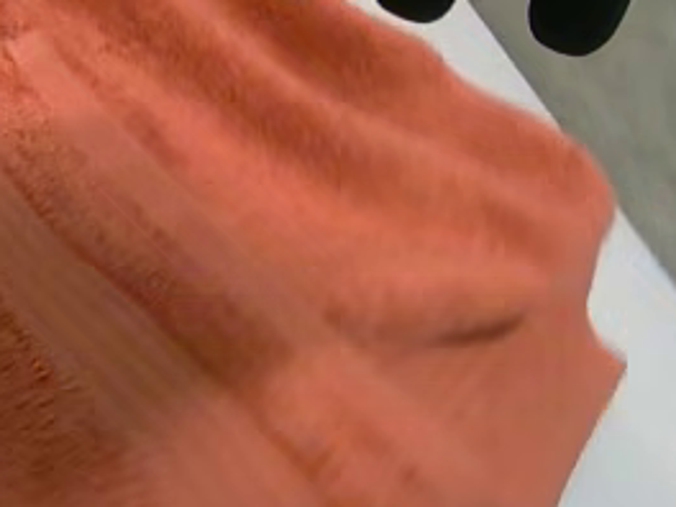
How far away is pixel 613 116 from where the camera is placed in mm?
614

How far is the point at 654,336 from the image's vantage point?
53.4 centimetres

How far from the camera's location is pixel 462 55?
1.880 ft

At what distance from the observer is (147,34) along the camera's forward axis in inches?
12.74

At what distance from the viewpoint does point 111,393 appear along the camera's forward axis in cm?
24.0

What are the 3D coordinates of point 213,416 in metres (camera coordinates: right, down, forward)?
(-0.032, 0.042, 0.260)

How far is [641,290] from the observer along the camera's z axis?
1.847 feet

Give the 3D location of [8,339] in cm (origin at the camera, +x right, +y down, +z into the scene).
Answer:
(-7.6, 2.0, 22.7)

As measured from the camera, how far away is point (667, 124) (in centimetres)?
60.0

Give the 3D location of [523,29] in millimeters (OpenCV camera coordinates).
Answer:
(110, -136, 630)

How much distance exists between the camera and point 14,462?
21.1 cm

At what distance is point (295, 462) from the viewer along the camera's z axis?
0.887ft
